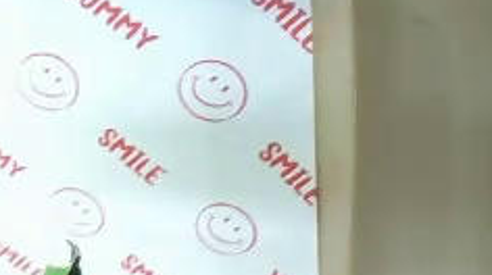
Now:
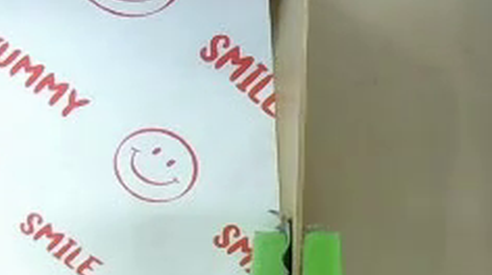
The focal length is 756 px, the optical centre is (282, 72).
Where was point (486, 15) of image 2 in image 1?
out of view
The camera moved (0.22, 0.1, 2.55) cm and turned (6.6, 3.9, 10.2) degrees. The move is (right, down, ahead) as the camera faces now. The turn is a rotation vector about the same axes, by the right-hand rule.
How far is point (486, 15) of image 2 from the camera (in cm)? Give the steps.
Same point in image 1: out of view, so can't triangulate
Depth by eye ≈ 15.1 cm
